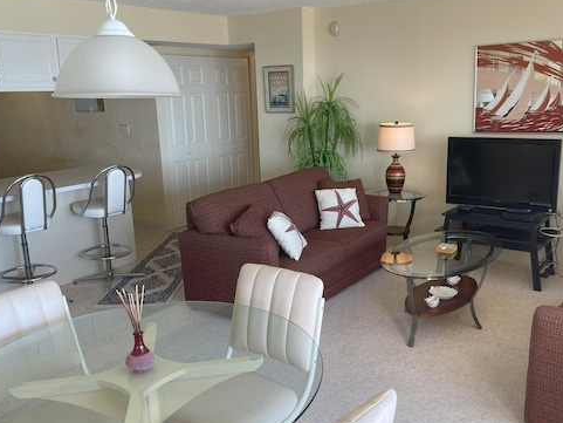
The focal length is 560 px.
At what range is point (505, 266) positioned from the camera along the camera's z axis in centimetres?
495

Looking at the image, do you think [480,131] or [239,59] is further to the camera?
[239,59]

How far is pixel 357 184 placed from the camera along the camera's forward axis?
503 centimetres

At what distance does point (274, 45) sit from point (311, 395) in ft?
15.4

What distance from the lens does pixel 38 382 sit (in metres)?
2.02

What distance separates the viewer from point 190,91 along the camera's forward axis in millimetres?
6508

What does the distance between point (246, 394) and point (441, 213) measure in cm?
379

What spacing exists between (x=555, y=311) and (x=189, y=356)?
157cm

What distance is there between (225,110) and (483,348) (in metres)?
4.58

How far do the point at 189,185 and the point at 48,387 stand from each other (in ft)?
15.8

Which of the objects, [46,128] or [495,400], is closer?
[495,400]

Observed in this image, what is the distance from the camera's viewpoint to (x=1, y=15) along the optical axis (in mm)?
4594

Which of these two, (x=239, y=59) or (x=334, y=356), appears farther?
(x=239, y=59)

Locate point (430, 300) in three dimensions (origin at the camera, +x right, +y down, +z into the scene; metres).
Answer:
(0.96, 0.57, 3.55)

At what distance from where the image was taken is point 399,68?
535 centimetres

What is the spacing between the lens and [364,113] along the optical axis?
18.7 ft

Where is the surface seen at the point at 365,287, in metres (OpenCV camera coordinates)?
(0.70, 0.63, 4.57)

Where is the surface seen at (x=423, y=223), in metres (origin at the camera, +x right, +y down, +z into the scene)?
(1.42, 0.12, 5.50)

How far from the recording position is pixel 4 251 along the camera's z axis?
4535 millimetres

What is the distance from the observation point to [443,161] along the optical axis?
5.25 meters

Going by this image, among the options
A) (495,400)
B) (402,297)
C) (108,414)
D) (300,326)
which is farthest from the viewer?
(402,297)

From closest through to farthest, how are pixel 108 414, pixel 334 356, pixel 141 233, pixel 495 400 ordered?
pixel 108 414, pixel 495 400, pixel 334 356, pixel 141 233

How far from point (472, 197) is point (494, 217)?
0.39 meters
